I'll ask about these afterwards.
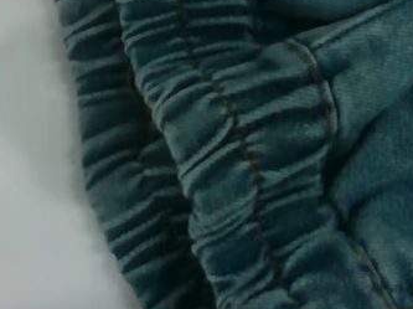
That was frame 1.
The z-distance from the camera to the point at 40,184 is 8.3 in.
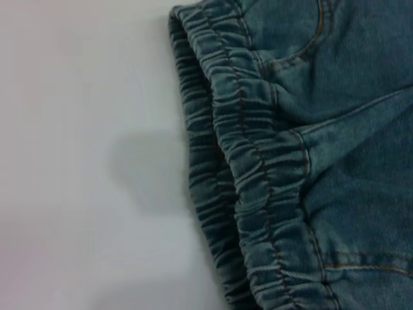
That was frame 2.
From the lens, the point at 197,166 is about 9.5 in away.
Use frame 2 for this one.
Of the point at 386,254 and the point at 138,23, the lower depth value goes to the point at 386,254.
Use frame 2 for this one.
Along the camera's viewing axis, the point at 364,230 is 9.3 in out.
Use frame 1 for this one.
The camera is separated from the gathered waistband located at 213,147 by 7.8 in.
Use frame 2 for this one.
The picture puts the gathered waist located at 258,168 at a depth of 8.9 in.
